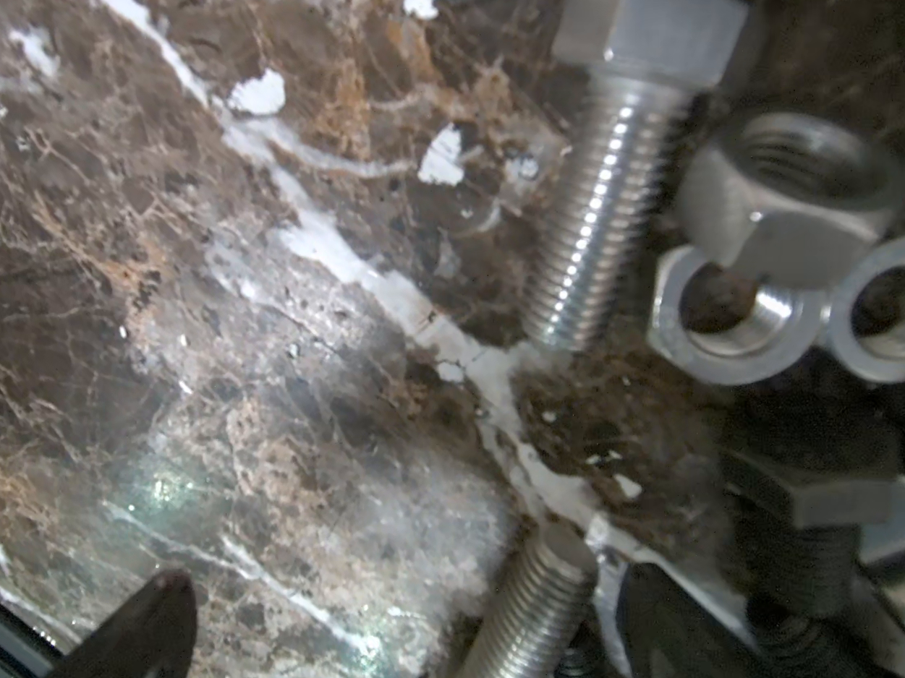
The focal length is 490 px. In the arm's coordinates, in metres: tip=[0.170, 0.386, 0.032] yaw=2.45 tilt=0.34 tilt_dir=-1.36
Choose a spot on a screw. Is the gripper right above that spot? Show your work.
Screw: at (537, 610)
Going straight down, the gripper lands at: (427, 523)
Offset right in the image ≈ 0.025 m
Offset up in the image ≈ -0.004 m
Image right, in the arm's axes = (cos(yaw), sin(yaw)) = (cos(2.45), sin(2.45)) = (-0.770, 0.638)
Image up, in the arm's axes = (-sin(yaw), cos(yaw)) = (-0.638, -0.770)
Move = offset right × image right + offset up × image up = 0.025 × (-0.770, 0.638) + (-0.004) × (-0.638, -0.770) = (-0.017, 0.019) m
New position = tip + move = (0.170, 0.386) + (-0.017, 0.019) = (0.153, 0.405) m
Length of the move = √((-0.017)² + 0.019²) = 0.025 m
Lined up (within 0.02 m)? 0.025 ≥ 0.02, so no
